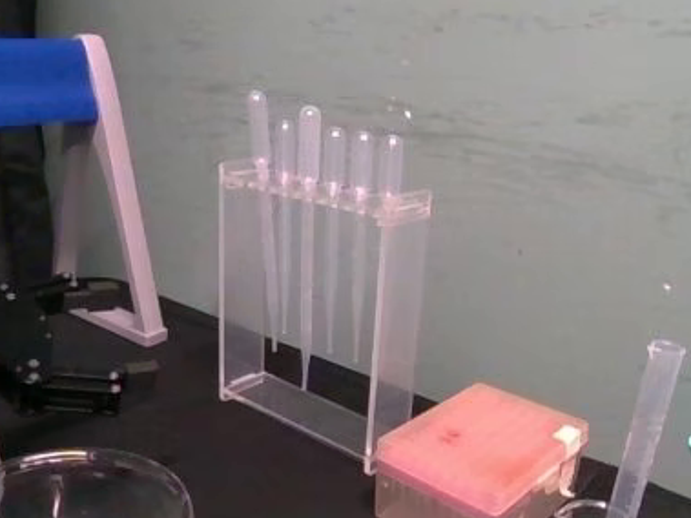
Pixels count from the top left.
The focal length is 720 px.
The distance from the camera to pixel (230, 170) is 21 inches.
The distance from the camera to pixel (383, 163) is 18 inches.
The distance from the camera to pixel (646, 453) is 16 inches.
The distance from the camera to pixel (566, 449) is 17 inches.
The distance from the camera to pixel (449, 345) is 35 inches.
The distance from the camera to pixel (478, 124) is 32 inches.
